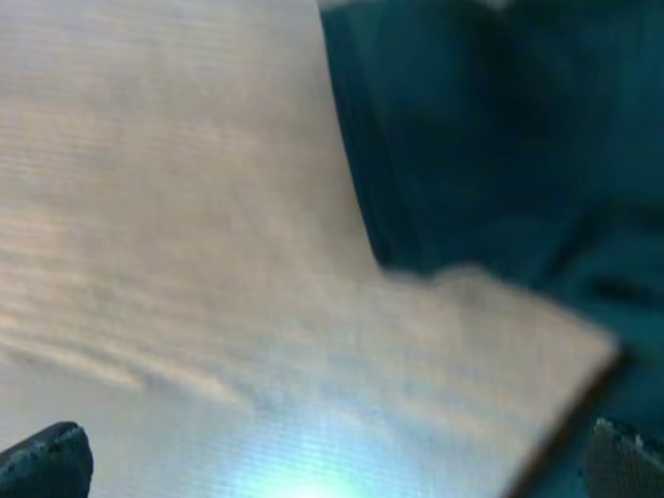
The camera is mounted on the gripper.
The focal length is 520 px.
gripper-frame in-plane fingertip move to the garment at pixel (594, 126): right: 0.129 m; up: 0.021 m
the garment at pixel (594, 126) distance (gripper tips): 0.231 m
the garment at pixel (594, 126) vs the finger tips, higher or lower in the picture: higher
